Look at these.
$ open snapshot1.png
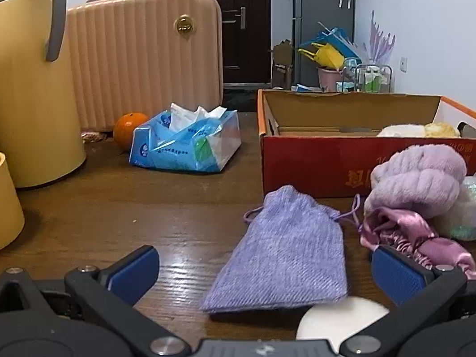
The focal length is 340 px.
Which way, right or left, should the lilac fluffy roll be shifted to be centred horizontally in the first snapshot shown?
left

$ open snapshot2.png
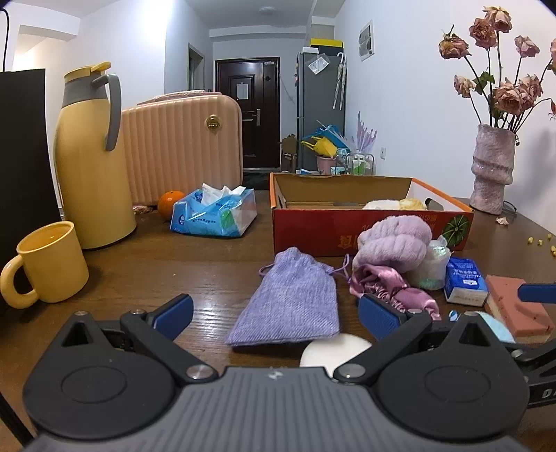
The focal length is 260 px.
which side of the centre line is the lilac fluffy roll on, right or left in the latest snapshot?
right

